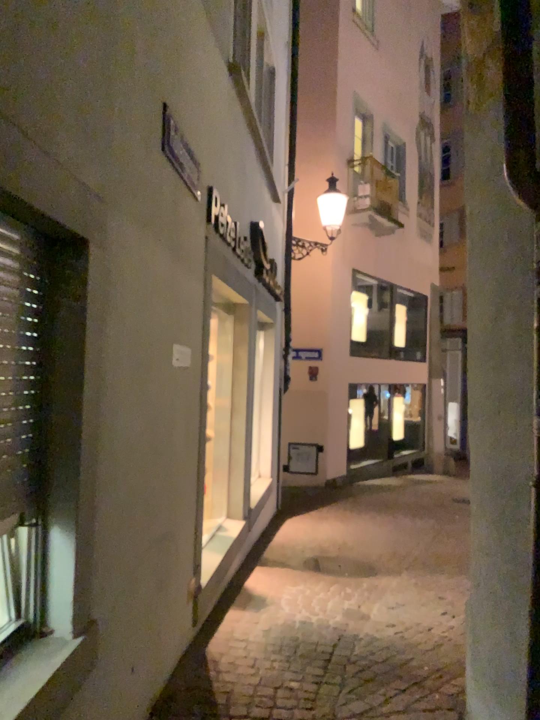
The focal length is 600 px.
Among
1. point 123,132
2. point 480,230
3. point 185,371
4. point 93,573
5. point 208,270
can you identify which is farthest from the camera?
point 208,270

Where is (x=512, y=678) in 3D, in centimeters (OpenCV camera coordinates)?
(84, 113, 209)

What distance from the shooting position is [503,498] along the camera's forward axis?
2.29 metres

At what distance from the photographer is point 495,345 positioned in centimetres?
232

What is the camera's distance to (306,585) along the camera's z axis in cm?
452

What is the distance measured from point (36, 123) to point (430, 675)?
305 cm

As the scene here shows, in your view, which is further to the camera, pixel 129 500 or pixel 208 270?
pixel 208 270

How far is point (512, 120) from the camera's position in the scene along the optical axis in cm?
194

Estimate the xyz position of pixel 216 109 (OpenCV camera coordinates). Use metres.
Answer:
(-0.33, -1.54, 3.83)

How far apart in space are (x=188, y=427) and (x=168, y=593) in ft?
2.74

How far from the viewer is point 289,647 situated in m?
3.40

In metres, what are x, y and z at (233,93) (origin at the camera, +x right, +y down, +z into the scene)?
(-0.25, -1.84, 4.28)

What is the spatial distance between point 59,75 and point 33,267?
49cm

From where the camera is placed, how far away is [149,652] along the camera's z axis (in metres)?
2.53

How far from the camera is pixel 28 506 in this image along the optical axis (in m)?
1.62

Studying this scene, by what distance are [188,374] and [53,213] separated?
1.71 metres

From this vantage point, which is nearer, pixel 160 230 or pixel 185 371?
pixel 160 230

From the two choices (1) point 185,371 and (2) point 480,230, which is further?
(1) point 185,371

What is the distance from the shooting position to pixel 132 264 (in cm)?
225

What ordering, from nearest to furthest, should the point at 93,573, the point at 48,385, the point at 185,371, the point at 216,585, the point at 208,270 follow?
the point at 48,385
the point at 93,573
the point at 185,371
the point at 208,270
the point at 216,585

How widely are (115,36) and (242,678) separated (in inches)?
113

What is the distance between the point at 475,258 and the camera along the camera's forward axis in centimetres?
243

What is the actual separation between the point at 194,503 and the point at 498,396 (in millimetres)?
1859
